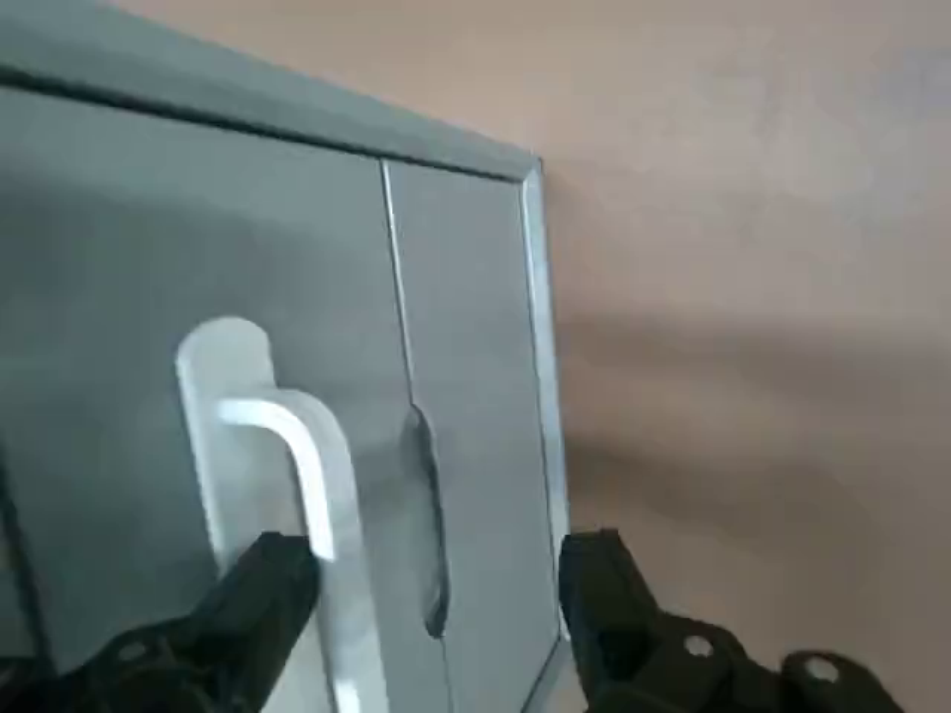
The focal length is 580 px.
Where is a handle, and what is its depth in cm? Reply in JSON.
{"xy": [235, 409], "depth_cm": 14.8}
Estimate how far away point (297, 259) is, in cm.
17.9
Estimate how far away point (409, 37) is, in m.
0.381
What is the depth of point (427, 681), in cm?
24.8
